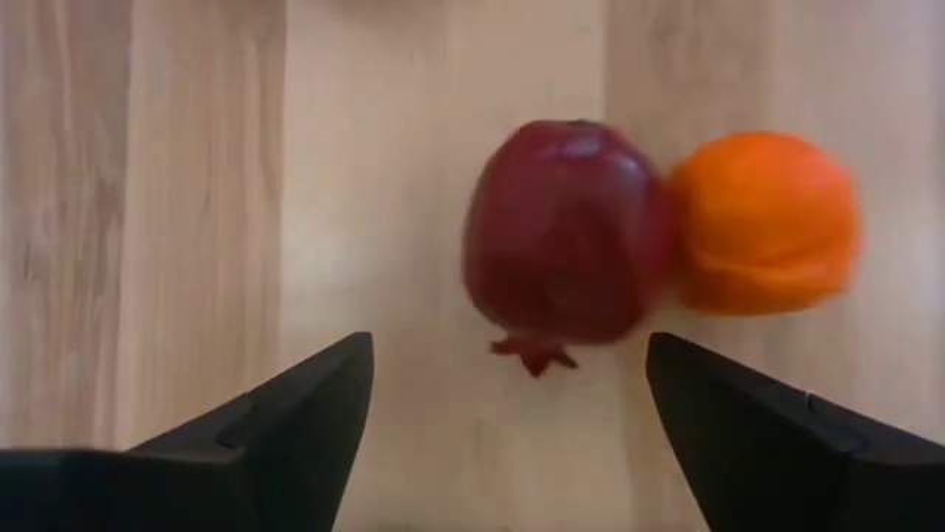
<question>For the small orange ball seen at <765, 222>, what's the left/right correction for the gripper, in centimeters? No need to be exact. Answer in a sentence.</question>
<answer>Measured left/right from the fingertips, the small orange ball seen at <765, 222> sits 5cm right.</answer>
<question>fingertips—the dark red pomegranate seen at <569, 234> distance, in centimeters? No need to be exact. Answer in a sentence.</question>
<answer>The separation between the fingertips and the dark red pomegranate seen at <569, 234> measures 3cm.</answer>
